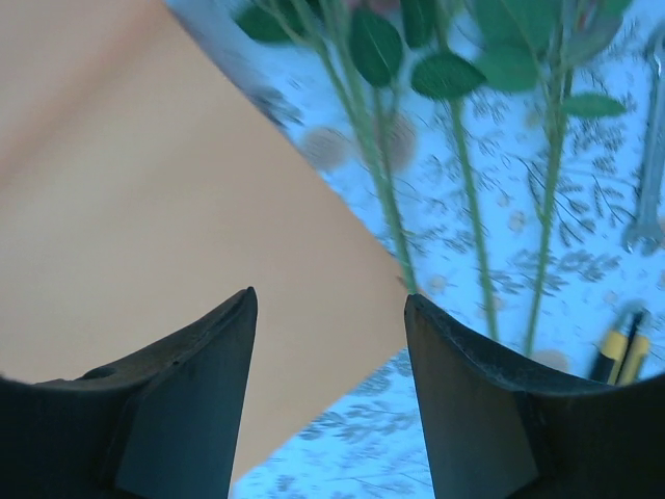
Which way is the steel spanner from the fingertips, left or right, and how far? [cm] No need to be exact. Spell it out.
twenty-two centimetres to the right

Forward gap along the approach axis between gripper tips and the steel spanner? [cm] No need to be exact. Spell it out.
twelve centimetres

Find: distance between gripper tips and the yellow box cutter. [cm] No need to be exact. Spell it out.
twenty-eight centimetres

